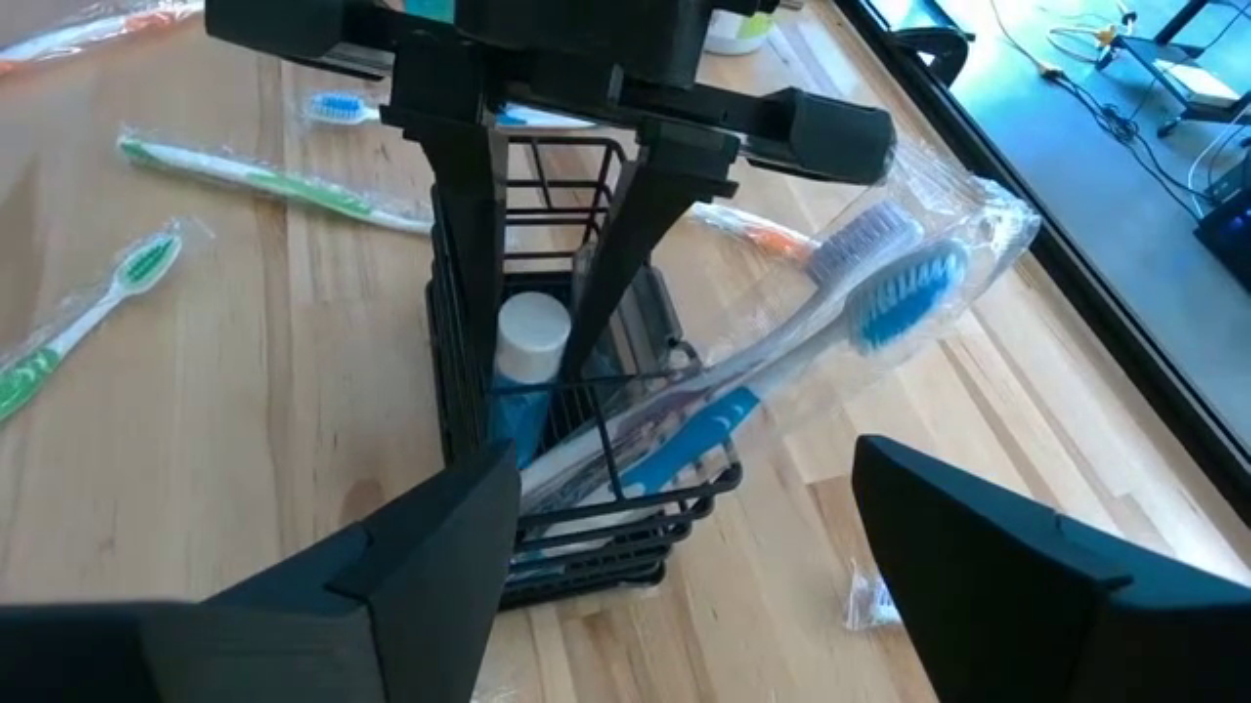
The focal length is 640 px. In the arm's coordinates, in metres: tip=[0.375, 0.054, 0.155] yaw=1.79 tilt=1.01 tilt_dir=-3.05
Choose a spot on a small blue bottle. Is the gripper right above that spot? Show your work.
Small blue bottle: at (536, 323)
Where the gripper would land: (578, 652)
Error right in the image ≈ -0.030 m
Error up in the image ≈ 0.072 m
Image right, in the arm's axes = (cos(yaw), sin(yaw)) = (cos(1.79), sin(1.79)) = (-0.217, 0.976)
Image up, in the arm's axes = (-sin(yaw), cos(yaw)) = (-0.976, -0.217)
Move = error right × image right + error up × image up = -0.030 × (-0.217, 0.976) + 0.072 × (-0.976, -0.217) = (-0.064, -0.045) m
New position = tip + move = (0.375, 0.054) + (-0.064, -0.045) = (0.311, 0.009) m
Distance to move = √((-0.064)² + (-0.045)²) = 0.078 m
Lined up (within 0.02 m)? 0.078 ≥ 0.02, so no
